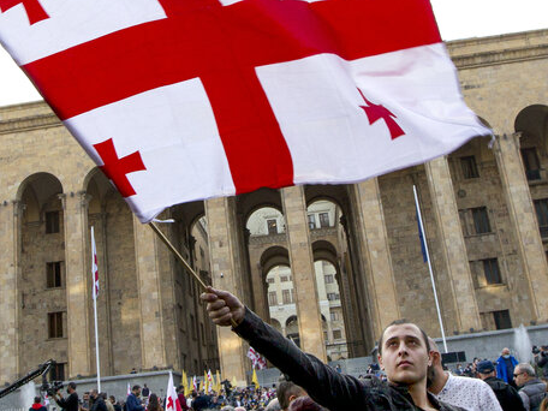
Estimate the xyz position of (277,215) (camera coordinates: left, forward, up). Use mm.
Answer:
(-295, 61059, -998)

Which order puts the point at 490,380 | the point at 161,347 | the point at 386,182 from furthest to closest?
the point at 386,182 → the point at 161,347 → the point at 490,380

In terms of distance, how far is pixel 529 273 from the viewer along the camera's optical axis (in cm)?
2705

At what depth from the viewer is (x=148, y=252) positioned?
28449mm

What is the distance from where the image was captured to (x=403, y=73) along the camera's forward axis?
12.6 ft

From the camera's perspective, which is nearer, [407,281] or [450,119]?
[450,119]

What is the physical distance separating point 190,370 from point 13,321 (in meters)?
9.32

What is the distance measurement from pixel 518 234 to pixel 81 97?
26.8m

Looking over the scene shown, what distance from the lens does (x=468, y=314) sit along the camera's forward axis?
26.7 m

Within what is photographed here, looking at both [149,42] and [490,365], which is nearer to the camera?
[149,42]

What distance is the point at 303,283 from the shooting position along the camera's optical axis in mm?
27932

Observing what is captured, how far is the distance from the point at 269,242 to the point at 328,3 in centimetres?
4713

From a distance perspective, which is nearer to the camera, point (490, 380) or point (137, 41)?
point (137, 41)

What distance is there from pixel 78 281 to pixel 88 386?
15.1 ft

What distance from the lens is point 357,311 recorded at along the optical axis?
126ft

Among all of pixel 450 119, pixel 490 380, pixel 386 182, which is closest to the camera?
pixel 450 119

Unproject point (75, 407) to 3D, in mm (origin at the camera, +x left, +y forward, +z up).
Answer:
(4007, 12704, -4083)

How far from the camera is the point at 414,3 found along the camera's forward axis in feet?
12.9

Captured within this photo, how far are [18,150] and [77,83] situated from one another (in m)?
28.7

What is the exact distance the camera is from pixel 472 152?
32736 millimetres

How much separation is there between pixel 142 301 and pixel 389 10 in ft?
83.4

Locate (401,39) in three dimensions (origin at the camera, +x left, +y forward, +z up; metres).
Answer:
(-0.78, 3.89, 1.01)

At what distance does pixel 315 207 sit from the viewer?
204 feet
